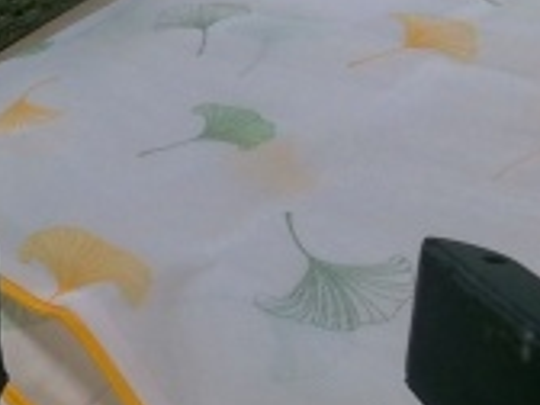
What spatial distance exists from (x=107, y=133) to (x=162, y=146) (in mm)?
31

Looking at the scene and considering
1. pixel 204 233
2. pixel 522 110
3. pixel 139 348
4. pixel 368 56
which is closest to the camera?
pixel 139 348

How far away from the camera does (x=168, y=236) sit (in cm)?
26.7

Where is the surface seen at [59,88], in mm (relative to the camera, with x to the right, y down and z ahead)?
(-113, -61, 365)

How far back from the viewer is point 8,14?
0.407 metres

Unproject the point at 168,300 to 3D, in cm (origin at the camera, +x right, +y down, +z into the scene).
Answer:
(-3.6, 3.4, 23.9)

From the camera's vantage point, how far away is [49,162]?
311 mm

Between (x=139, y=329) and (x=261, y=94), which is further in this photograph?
(x=261, y=94)

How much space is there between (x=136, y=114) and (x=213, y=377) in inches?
6.55

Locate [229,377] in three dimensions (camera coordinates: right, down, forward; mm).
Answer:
(-13, 54, 213)

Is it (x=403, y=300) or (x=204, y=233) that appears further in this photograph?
(x=204, y=233)

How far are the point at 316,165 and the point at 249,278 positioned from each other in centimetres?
7.0

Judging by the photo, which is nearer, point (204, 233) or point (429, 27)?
point (204, 233)

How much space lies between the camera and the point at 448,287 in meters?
0.094

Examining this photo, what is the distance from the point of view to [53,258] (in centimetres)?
25.9

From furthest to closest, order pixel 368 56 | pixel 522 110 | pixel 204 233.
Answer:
pixel 368 56, pixel 522 110, pixel 204 233

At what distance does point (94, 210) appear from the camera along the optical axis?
0.282 m

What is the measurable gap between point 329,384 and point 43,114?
0.697ft

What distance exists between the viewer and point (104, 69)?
1.234ft

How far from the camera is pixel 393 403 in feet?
0.672

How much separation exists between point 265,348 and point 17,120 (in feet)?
0.637

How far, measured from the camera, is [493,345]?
0.084 meters
